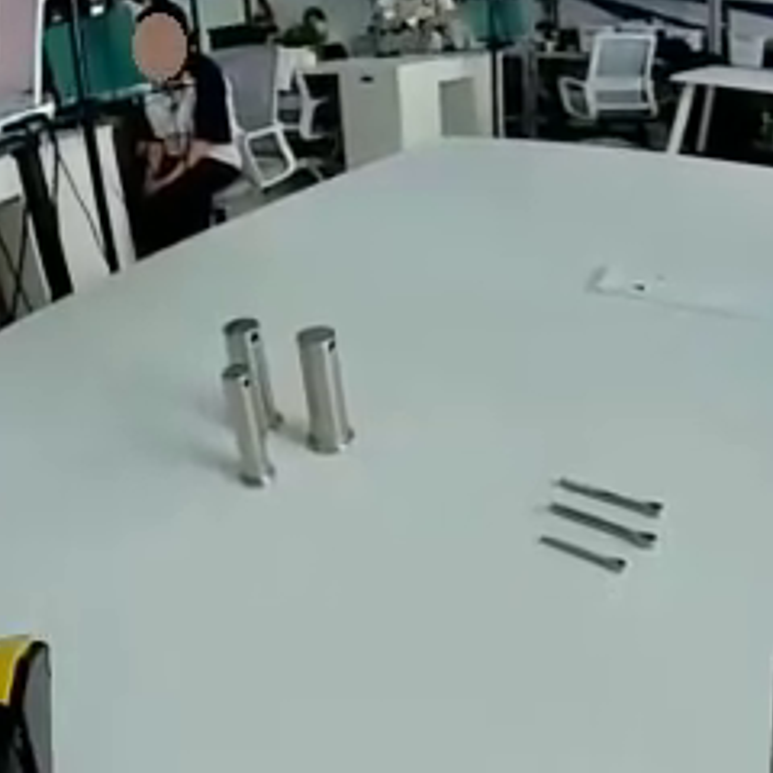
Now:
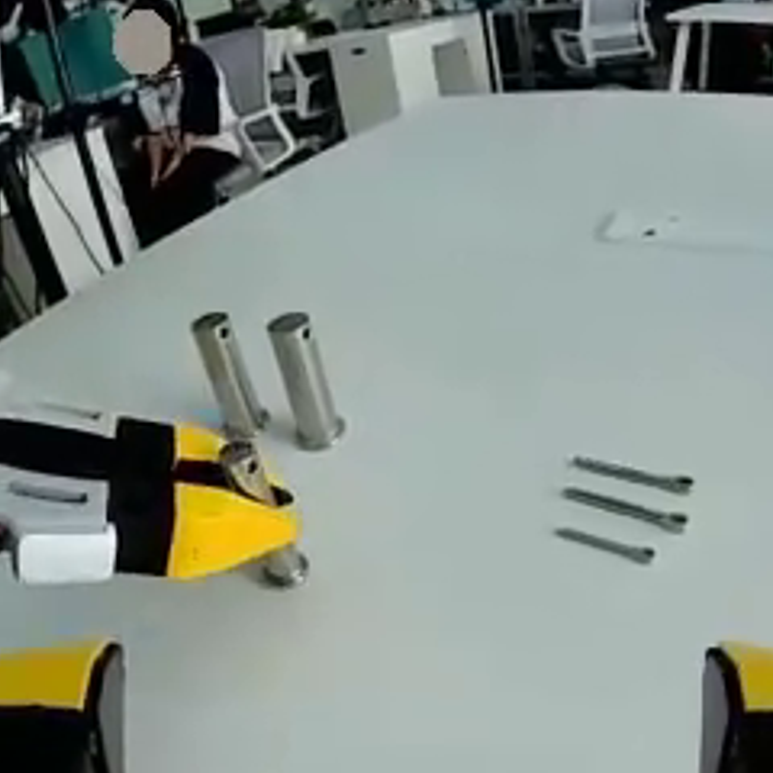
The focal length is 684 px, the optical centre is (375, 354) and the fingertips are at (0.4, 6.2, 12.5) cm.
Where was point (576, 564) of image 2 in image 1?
[555, 574]
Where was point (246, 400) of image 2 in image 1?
[265, 403]
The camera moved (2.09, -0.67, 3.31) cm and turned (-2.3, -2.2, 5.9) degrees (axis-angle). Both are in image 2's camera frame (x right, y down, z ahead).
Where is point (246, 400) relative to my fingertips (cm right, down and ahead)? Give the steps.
Same point in image 1: (265, 403)
Lens distortion: small
Without the rotation = (265, 403) rotated by (2.3, 2.2, -5.9) degrees = (296, 385)
Shift in x = 296 - 246 = 50 px
Pixels from centre = 296 - 375 = -79 px
Depth = (focal length * move right - pixels from centre * move ahead) / shift = (684 * 2.09 - (-79) * 3.31) / 50 = (1429.56 - (-261.49)) / 50 = 1691.05 / 50 = 33.8 cm
Right of the camera ≈ -6.5 cm
Down from the camera ≈ 2.4 cm
Offset = (right, down, depth) - fingertips = (-6.5, 2.4, 33.8) - (0.4, 6.2, 12.5) = (-6.9, -3.8, 21.3) cm
Would the fingertips close on that exact spot? no
